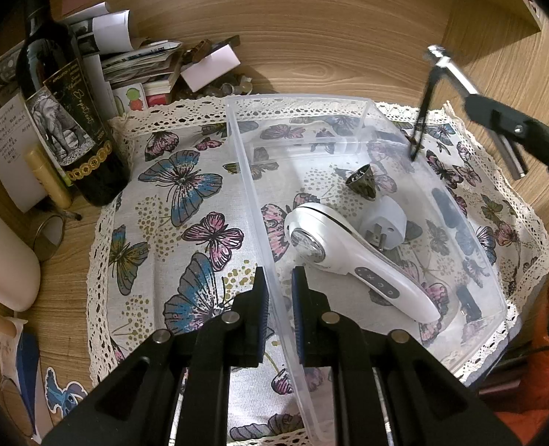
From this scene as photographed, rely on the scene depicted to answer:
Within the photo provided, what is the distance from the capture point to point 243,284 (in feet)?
0.55

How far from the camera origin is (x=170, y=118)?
0.756 ft

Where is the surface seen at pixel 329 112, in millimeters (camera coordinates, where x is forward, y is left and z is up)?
(223, -60, 121)

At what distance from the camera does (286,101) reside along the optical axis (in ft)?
0.67

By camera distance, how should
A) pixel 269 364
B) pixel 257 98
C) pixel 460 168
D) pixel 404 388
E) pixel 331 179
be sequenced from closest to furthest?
pixel 404 388 → pixel 269 364 → pixel 257 98 → pixel 331 179 → pixel 460 168

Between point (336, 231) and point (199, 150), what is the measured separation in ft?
0.60

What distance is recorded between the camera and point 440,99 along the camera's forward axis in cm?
33.9

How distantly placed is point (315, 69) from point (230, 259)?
0.34 metres

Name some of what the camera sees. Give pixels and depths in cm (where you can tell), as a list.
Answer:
- white cylinder (8, 262)
- butterfly cloth (178, 214): 19.9 cm
- dark wine bottle (63, 101)
- white lint shaver (354, 258): 15.1 cm
- small dark metal cone (363, 182): 21.5 cm
- white plug adapter (387, 221): 17.1 cm

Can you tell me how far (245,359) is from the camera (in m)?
0.07

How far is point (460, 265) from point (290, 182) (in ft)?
0.70

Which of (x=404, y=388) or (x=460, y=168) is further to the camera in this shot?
(x=460, y=168)

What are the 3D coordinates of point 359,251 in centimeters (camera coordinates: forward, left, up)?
(15.1, -5.9, -2.0)

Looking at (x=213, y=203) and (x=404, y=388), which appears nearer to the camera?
(x=404, y=388)

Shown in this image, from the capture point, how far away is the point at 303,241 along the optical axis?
0.534 feet

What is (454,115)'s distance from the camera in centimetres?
30.7

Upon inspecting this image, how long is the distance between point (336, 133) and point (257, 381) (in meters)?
0.27

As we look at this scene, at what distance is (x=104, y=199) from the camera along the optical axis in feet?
0.67
